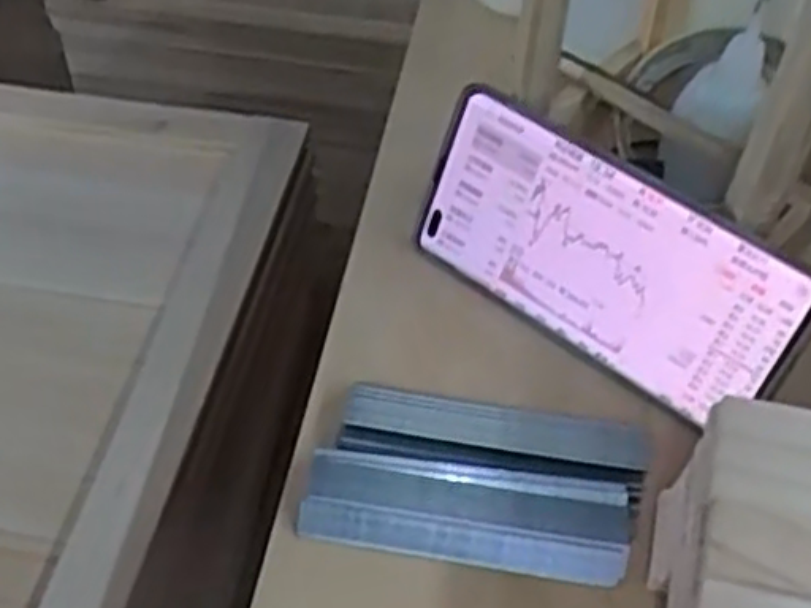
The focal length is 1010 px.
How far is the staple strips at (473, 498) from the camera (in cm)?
37.4
